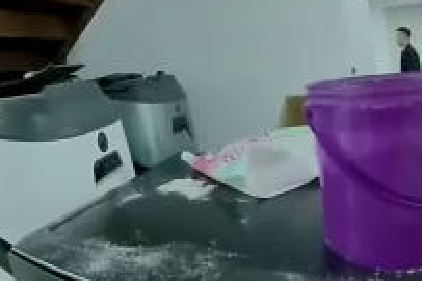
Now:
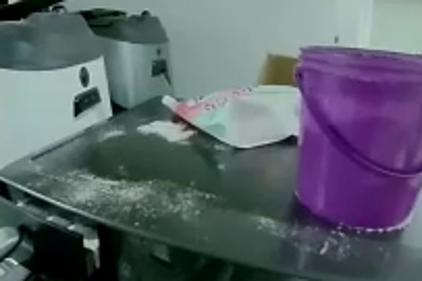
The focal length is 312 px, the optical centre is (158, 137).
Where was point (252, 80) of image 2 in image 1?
[272, 124]
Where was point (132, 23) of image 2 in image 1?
[148, 84]
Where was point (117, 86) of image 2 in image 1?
[139, 147]
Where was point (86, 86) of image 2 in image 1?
[105, 151]
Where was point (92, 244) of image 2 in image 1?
out of view
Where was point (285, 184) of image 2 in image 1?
[314, 231]
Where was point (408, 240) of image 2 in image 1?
out of view
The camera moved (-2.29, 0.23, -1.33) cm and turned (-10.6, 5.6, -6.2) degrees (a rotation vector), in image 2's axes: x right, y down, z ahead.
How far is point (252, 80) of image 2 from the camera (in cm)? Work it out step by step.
Match in image 1: (272, 124)
Lens distortion: small
Without the rotation = (272, 124) rotated by (10.6, -5.6, 6.2) degrees = (244, 77)
Disparity in x = 244 - 252 = -8 px, too small to triangulate
Depth by eye ~ 146.5 cm
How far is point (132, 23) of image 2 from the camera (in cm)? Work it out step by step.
Match in image 1: (148, 84)
Lens distortion: small
Without the rotation = (148, 84) rotated by (10.6, -5.6, 6.2) degrees = (125, 19)
Disparity in x = 125 - 132 = -7 px, too small to triangulate
Depth by eye ~ 124.6 cm
